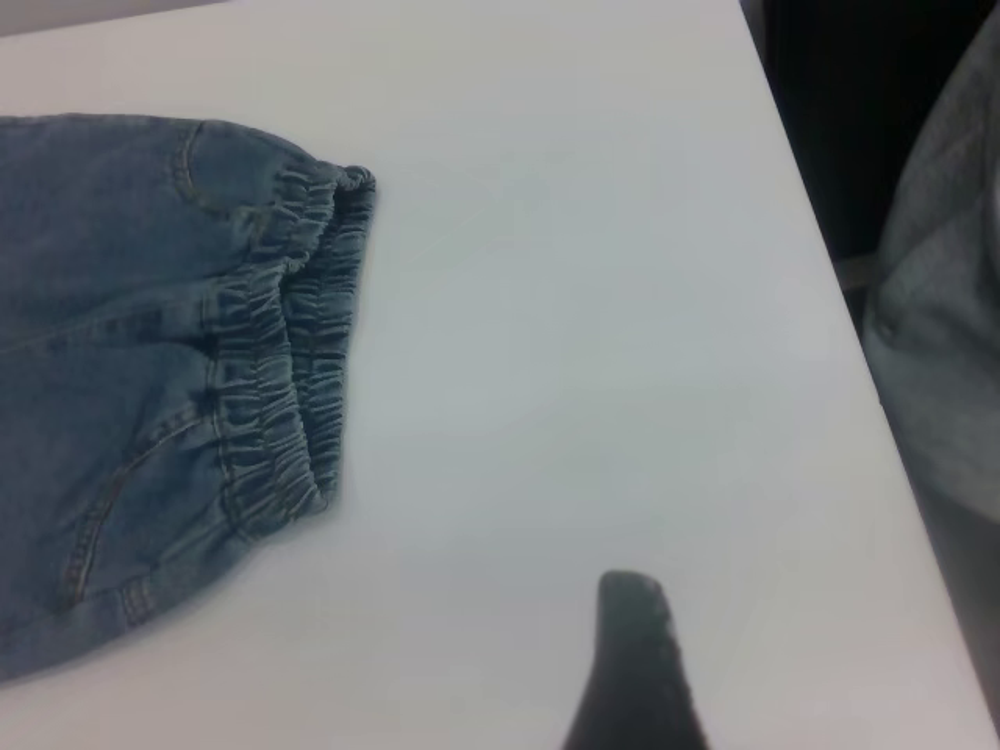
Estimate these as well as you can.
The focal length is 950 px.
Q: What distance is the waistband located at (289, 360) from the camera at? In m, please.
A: Around 0.49 meters
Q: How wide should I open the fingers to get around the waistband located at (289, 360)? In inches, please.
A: Around 3 inches
